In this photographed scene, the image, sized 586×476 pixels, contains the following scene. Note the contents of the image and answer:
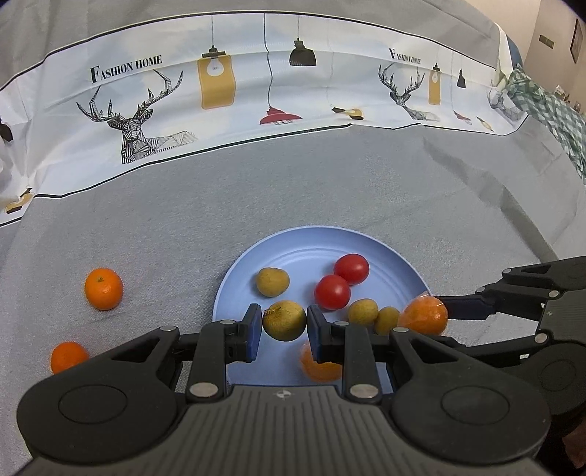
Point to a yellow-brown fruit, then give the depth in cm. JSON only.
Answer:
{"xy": [284, 319], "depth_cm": 14.1}

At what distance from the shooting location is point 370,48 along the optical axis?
47.5 cm

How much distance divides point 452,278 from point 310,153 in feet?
0.88

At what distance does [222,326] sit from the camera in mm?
101

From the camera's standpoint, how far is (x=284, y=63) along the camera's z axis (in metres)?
0.43

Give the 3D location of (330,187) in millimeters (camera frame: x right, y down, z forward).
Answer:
(59, -76, 351)

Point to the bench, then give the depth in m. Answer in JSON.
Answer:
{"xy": [165, 227], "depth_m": 0.283}

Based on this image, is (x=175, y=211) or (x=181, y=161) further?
(x=181, y=161)

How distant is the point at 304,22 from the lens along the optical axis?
1.315 ft

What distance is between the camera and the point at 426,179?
0.40 m

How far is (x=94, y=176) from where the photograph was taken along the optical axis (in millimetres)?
322

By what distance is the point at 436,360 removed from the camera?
0.07 metres

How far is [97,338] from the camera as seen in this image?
194 mm

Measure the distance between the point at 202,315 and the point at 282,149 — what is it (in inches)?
10.67

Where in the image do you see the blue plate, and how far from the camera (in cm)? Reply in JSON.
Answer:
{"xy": [366, 238], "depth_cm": 27.3}

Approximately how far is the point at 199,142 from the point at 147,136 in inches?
3.90

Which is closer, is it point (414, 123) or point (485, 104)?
point (414, 123)

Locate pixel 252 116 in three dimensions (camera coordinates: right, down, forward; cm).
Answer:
(-6.1, -23.2, 45.0)

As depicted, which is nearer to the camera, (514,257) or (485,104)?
(514,257)

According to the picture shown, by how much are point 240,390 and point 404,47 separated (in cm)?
75.9
